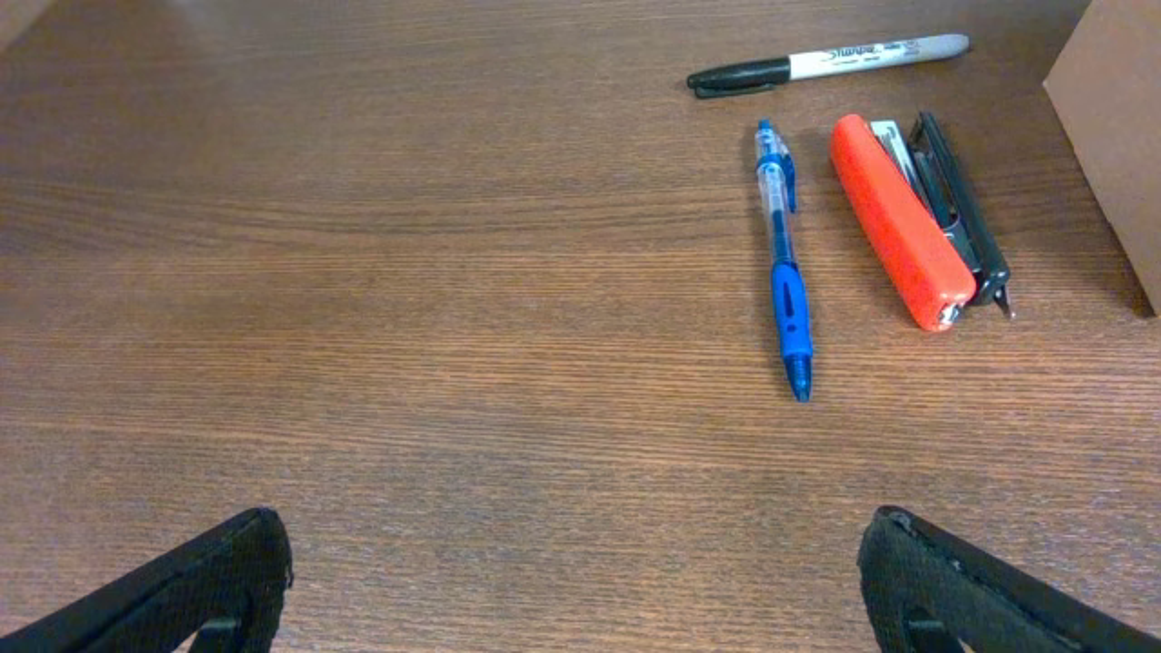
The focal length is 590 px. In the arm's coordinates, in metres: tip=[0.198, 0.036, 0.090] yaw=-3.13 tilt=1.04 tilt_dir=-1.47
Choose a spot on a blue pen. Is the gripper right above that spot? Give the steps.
Blue pen: pixel (775, 164)
Where the gripper would land: (630, 618)
Gap right in the picture ≈ 0.072 m
Gap up in the picture ≈ 0.180 m
Picture right, in the arm's axes = (cos(yaw), sin(yaw)) = (cos(-3.13), sin(-3.13)) = (-1.000, -0.012)
Picture up, in the arm's axes = (-sin(yaw), cos(yaw)) = (0.012, -1.000)
Move = gap right × picture right + gap up × picture up = 0.072 × (-1.000, -0.012) + 0.180 × (0.012, -1.000) = (-0.070, -0.181) m
Goal = tip + move = (0.198, 0.036) + (-0.070, -0.181) = (0.128, -0.145) m
Length of the move = √((-0.070)² + (-0.181)²) = 0.194 m
Lined up (within 0.02 m)? 0.194 ≥ 0.02, so no
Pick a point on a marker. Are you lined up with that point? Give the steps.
Marker: pixel (755, 75)
Where the gripper would land: (630, 618)
Gap right in the picture ≈ 0.074 m
Gap up in the picture ≈ 0.245 m
Picture right, in the arm's axes = (cos(yaw), sin(yaw)) = (cos(-3.13), sin(-3.13)) = (-1.000, -0.012)
Picture up, in the arm's axes = (-sin(yaw), cos(yaw)) = (0.012, -1.000)
Move = gap right × picture right + gap up × picture up = 0.074 × (-1.000, -0.012) + 0.245 × (0.012, -1.000) = (-0.071, -0.246) m
Goal = tip + move = (0.198, 0.036) + (-0.071, -0.246) = (0.127, -0.210) m
Length of the move = √((-0.071)² + (-0.246)²) = 0.256 m
Lined up (within 0.02 m)? 0.256 ≥ 0.02, so no
